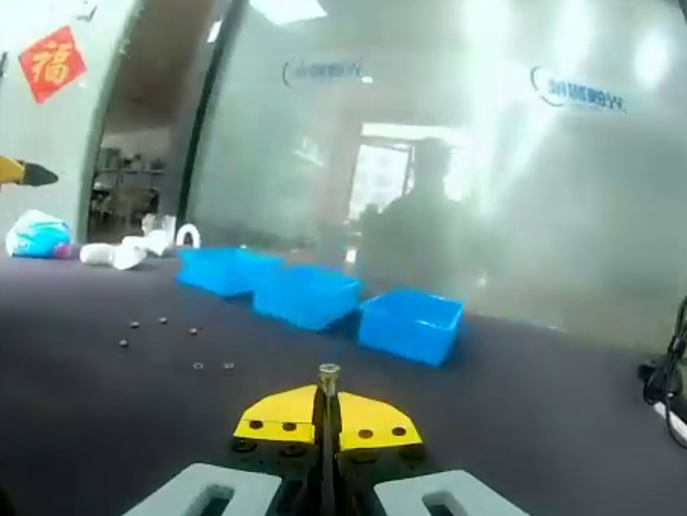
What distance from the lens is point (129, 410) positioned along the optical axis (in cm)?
16.8

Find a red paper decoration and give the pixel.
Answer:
[55, 62]

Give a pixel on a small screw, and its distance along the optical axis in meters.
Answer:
(327, 377), 0.116 meters

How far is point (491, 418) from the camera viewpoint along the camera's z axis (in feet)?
0.80

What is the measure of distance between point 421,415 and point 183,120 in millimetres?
1028

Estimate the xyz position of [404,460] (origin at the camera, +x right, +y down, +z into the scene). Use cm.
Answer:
(1.4, 4.8, 6.3)

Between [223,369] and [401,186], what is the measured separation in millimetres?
539

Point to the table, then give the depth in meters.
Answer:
[515,442], 0.204 meters

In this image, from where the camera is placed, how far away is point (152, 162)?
4.948ft

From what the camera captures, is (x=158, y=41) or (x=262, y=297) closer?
(x=262, y=297)

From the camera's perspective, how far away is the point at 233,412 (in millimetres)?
208

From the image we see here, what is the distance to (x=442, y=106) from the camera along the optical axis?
62.6cm

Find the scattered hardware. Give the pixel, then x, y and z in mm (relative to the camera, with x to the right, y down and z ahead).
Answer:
[192, 332], at (-164, 83, 319)

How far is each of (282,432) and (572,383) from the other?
40.8 centimetres

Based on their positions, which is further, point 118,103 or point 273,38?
point 118,103

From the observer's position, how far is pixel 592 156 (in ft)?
1.65

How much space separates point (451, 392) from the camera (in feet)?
0.95

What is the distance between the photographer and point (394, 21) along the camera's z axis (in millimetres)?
644

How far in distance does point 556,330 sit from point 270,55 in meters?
1.03

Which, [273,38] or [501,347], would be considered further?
[273,38]

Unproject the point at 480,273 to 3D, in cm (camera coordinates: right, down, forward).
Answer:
(28.3, 3.4, 62.3)
